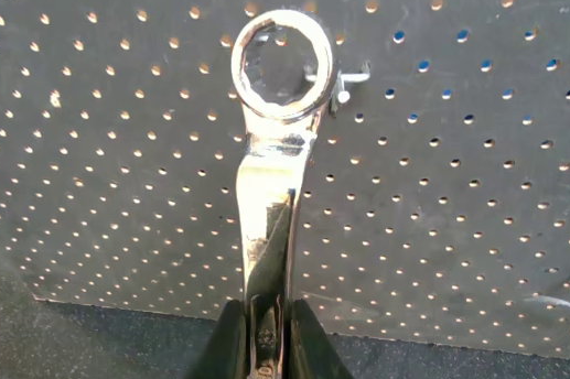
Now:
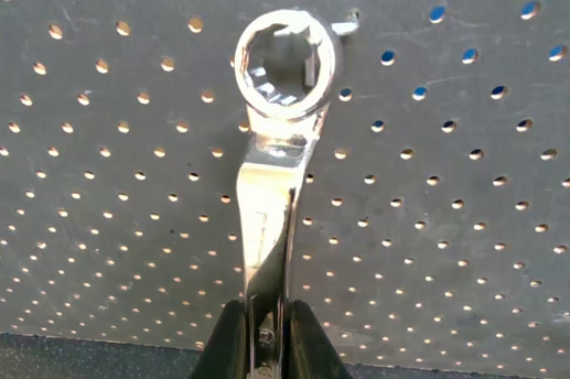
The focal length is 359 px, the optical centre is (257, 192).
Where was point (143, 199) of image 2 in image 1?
[201, 191]
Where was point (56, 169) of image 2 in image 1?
[138, 166]
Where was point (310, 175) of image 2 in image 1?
[331, 175]
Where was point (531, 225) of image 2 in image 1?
[501, 218]
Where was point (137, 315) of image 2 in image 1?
[182, 289]
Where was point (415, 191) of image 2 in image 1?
[410, 189]
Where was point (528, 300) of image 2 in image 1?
[503, 281]
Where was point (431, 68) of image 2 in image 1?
[420, 101]
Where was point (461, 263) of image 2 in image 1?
[448, 249]
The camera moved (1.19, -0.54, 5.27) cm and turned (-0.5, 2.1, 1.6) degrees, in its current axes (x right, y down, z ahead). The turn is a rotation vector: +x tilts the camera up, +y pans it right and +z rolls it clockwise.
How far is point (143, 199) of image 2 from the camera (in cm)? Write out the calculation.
Same point in image 1: (201, 191)
Lens distortion: small
Without the rotation = (201, 191) rotated by (0.5, -2.1, -1.6) degrees = (187, 190)
Shift in x = 187 - 143 = 44 px
Pixels from centre = 187 - 257 = -70 px
Depth = (focal length × move right - pixels from centre × move ahead) / shift = (359 × 1.19 - (-70) × 5.27) / 44 = (427.21 - (-368.9)) / 44 = 796.11 / 44 = 18.1 cm
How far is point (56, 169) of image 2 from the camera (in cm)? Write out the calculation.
Same point in image 1: (138, 166)
Lens distortion: small
Without the rotation = (138, 166) rotated by (0.5, -2.1, -1.6) degrees = (122, 166)
Shift in x = 122 - 56 = 66 px
Pixels from centre = 122 - 257 = -135 px
Depth = (focal length × move right - pixels from centre × move ahead) / shift = (359 × 1.19 - (-135) × 5.27) / 66 = (427.21 - (-711.45)) / 66 = 1138.66 / 66 = 17.3 cm
